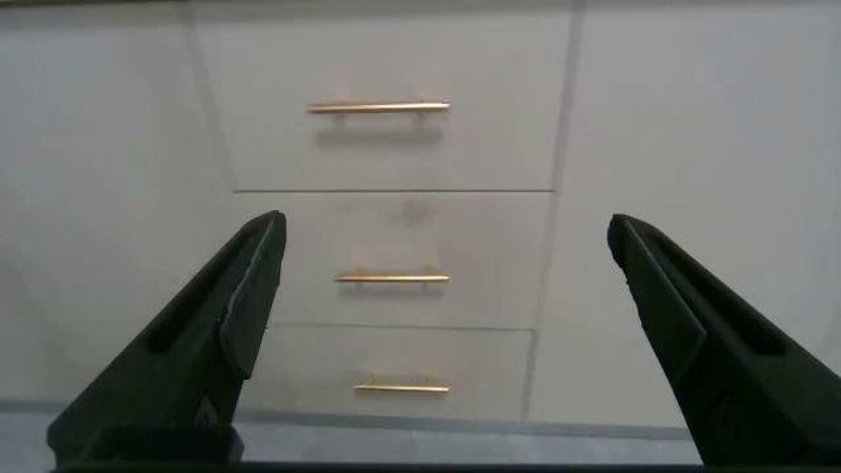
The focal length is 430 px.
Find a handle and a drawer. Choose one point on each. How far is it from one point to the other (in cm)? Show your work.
Handle: pixel (369, 107), depth ≈ 45.2 cm
Drawer: pixel (468, 54), depth ≈ 42.5 cm
Gap across the image ≈ 11.0 cm
Depth gap = 45.2 - 42.5 = 2.7 cm
Total distance = √(gap across the image² + depth gap²) = √(11.0² + 2.7²) = 11.3 cm
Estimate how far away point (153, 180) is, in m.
0.534
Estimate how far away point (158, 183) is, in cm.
53.6
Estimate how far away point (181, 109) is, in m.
0.477
